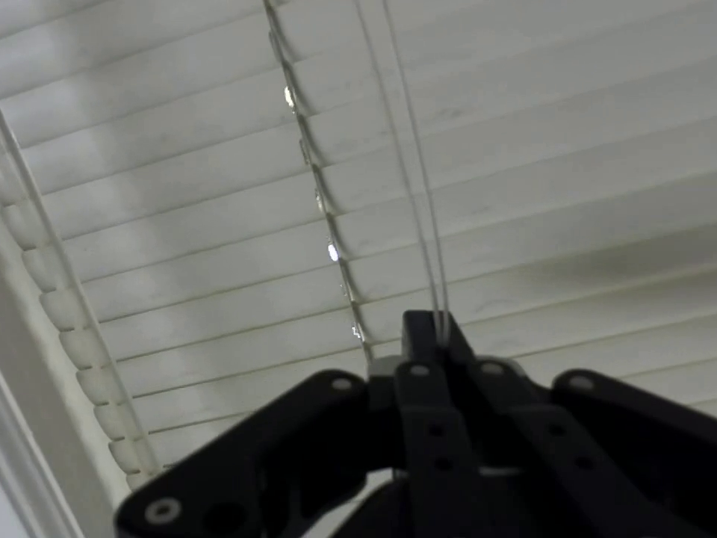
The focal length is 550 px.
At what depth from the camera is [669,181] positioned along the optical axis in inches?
8.05

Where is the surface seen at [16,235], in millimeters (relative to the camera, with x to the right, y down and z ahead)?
(-141, -14, 218)

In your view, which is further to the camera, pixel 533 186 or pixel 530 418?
pixel 533 186

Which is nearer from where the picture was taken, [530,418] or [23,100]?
[530,418]

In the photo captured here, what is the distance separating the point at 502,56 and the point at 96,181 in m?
0.157

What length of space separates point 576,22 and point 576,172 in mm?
51

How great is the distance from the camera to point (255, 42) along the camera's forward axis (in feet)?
0.630

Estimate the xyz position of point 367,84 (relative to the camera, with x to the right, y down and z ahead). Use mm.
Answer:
(3, -66, 196)

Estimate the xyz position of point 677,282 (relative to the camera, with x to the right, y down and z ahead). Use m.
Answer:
(0.122, 0.005, 0.218)

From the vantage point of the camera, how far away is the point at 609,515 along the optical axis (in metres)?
0.077

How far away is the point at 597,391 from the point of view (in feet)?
0.390

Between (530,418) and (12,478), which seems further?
(12,478)

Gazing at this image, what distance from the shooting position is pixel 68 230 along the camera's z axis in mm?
216

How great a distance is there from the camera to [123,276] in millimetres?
222

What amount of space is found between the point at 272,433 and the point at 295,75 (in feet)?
0.451

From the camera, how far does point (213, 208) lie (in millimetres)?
211

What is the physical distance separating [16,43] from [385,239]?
153 millimetres

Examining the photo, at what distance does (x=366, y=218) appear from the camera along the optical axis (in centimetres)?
21.2

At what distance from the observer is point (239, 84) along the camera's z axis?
0.197 meters

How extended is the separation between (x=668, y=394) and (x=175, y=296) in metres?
0.210

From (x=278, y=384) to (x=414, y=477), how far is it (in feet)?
0.520
